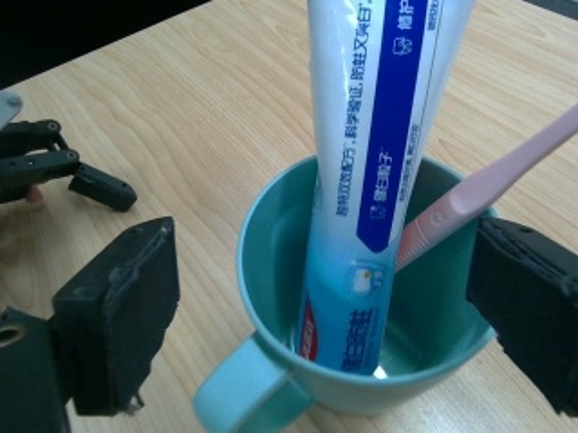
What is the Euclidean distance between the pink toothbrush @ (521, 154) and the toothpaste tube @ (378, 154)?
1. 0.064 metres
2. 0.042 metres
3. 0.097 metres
2.
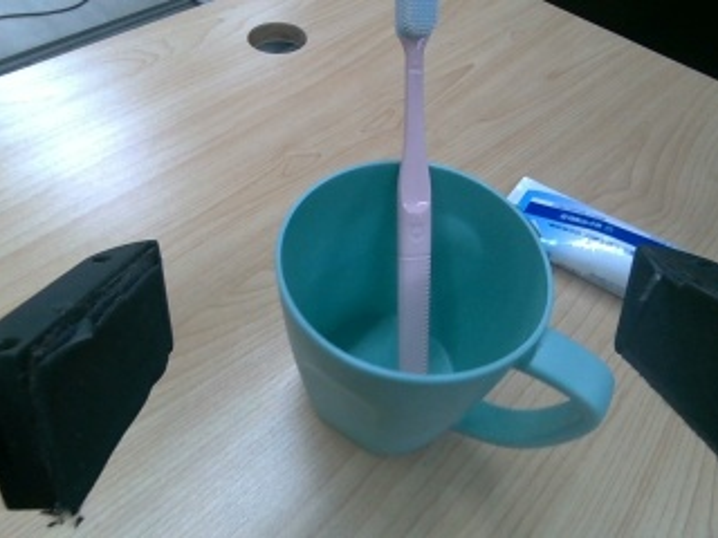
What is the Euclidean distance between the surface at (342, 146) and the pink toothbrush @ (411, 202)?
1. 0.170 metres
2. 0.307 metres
1.
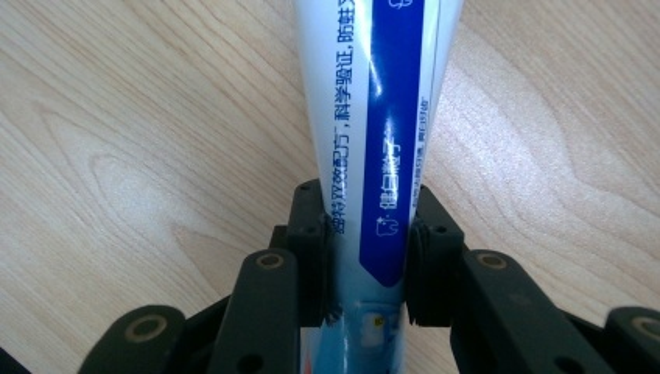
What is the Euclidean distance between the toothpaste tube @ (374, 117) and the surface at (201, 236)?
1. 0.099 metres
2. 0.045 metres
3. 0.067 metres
1.
